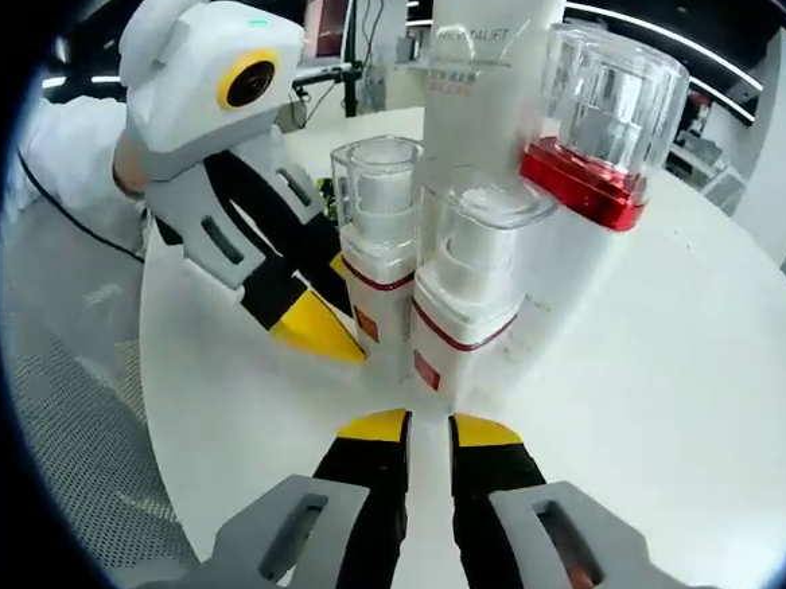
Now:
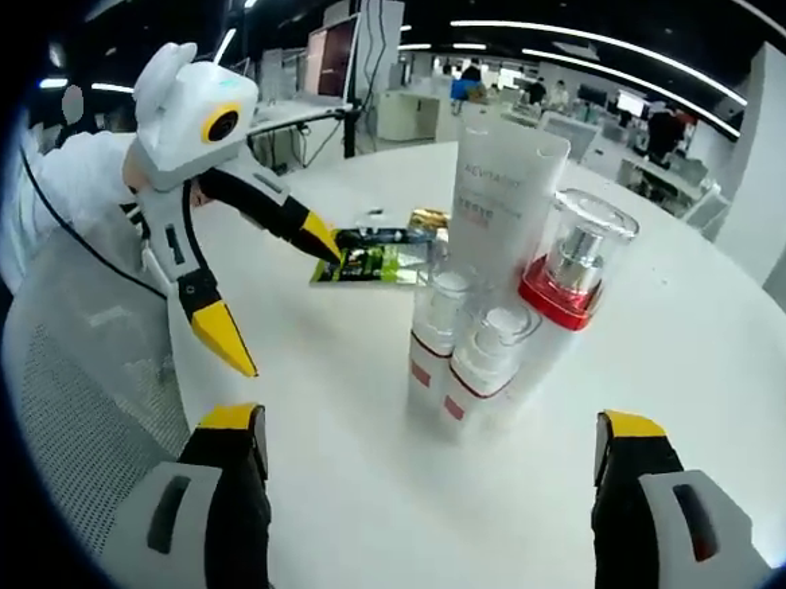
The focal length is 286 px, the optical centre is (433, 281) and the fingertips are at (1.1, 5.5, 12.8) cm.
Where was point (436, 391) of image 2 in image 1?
[393, 350]
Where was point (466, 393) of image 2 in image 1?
[440, 342]
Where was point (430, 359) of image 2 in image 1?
[373, 297]
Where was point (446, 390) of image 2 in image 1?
[411, 342]
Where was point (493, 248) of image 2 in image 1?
[480, 126]
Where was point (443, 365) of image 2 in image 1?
[399, 300]
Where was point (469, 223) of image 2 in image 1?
[445, 98]
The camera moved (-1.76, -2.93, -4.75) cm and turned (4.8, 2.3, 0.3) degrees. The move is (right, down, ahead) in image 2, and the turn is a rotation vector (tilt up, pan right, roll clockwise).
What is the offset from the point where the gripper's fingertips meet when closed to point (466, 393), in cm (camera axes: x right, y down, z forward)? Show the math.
Match in image 1: (440, 342)
Lens distortion: small
Corrected for the turn = (440, 342) rotated by (-4.8, -2.3, -0.3) degrees = (429, 368)
Parallax in x = 429 - 466 = -37 px
Pixels from centre = 429 - 433 = -4 px
Depth = (focal length × move right - pixels from centre × move ahead) / parallax = (286 × (-1.76) - (-4) × (-4.75)) / (-37) = (-503.36 - 19) / (-37) = -522.36 / (-37) = 14.1 cm
Right of the camera ≈ 1.7 cm
Down from the camera ≈ 5.9 cm
Offset = (right, down, depth) - fingertips = (1.7, 5.9, 14.1) - (1.1, 5.5, 12.8) = (0.6, 0.4, 1.3) cm
Between the fingers? maybe
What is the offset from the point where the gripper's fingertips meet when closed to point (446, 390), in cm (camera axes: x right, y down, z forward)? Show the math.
Match in image 1: (411, 342)
Lens distortion: small
Corrected for the turn = (411, 342) rotated by (-4.8, -2.3, -0.3) degrees = (399, 368)
Parallax in x = 399 - 446 = -47 px
Pixels from centre = 399 - 433 = -34 px
Depth = (focal length × move right - pixels from centre × move ahead) / parallax = (286 × (-1.76) - (-34) × (-4.75)) / (-47) = (-503.36 - 161.5) / (-47) = -664.86 / (-47) = 14.1 cm
Right of the camera ≈ 0.7 cm
Down from the camera ≈ 5.7 cm
Offset = (right, down, depth) - fingertips = (0.7, 5.7, 14.1) - (1.1, 5.5, 12.8) = (-0.4, 0.2, 1.3) cm
Between the fingers? maybe
